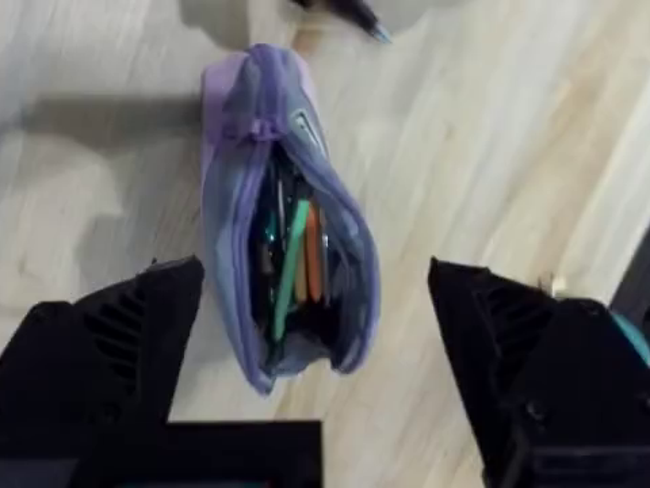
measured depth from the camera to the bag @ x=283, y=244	0.347 metres
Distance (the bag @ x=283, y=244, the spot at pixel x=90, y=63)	0.168 metres
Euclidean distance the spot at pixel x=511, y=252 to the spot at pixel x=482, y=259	0.031 metres
